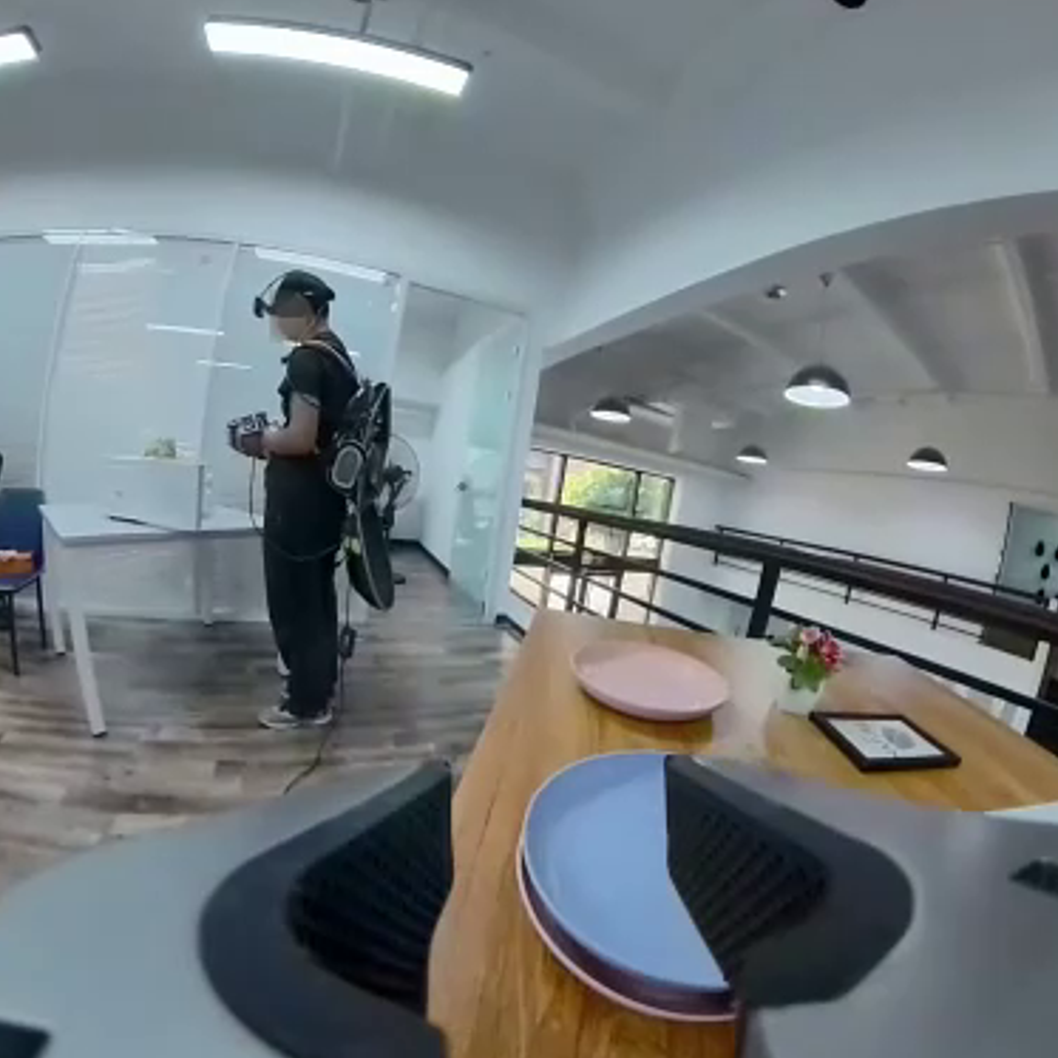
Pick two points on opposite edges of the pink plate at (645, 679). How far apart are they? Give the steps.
Actual span ≈ 23.7 cm
Opposite edges: (578, 673), (727, 691)
Span in pixels = √((727 - 578)² + (691 - 673)²) = 150 px
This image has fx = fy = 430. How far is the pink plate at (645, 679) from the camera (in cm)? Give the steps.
Depth = focal length · actual span / span in pixels = 430 · 23.7 / 150 = 67.9 cm
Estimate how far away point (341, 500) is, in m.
1.475
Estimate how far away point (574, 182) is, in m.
2.670
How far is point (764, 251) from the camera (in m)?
1.414
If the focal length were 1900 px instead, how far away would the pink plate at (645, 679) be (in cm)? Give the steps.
Depth = focal length · actual span / span in pixels = 1900 · 23.7 / 150 = 300.2 cm
